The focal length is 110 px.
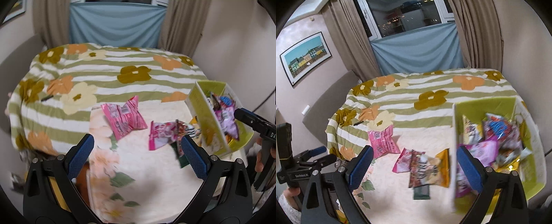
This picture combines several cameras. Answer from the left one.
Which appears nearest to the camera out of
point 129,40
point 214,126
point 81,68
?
point 214,126

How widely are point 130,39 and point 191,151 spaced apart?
1.526 meters

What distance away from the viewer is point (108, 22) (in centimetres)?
100.8

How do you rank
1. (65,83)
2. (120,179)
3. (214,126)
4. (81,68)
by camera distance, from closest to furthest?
(120,179), (214,126), (65,83), (81,68)

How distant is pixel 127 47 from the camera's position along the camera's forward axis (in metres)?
1.127

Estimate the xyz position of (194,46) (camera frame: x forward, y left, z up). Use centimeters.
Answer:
(120.0, -81.7, 85.1)

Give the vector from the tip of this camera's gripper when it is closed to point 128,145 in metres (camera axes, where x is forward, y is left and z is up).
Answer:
(0.180, 0.027, -0.089)

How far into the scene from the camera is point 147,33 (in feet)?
3.994

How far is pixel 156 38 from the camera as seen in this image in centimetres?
129.6

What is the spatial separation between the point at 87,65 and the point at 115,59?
26.1 centimetres

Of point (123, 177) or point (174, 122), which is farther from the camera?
point (174, 122)

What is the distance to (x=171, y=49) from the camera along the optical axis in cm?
130.5

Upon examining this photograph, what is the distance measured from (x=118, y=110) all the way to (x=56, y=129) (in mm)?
468

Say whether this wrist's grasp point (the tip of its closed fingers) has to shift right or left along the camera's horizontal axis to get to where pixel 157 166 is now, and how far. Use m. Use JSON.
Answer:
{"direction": "right", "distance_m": 0.059}

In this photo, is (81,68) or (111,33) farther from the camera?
(111,33)

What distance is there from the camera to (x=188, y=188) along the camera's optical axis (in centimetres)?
23.3

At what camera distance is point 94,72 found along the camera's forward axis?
0.762 m

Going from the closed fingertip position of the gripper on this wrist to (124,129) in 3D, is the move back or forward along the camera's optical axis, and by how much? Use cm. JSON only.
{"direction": "forward", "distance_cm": 17.9}

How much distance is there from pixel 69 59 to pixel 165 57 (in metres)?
0.954

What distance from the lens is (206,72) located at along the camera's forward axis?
1118 mm

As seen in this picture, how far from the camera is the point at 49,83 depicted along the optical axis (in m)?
0.604

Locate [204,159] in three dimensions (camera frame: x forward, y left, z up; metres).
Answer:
(0.065, -0.053, -0.043)

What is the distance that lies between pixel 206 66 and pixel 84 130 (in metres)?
1.456

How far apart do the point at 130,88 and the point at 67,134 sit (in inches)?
19.37

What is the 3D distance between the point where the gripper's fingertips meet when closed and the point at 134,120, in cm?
17.9

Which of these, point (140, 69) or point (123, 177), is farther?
point (140, 69)

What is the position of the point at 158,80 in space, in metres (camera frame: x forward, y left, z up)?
(0.794, -0.161, 0.193)
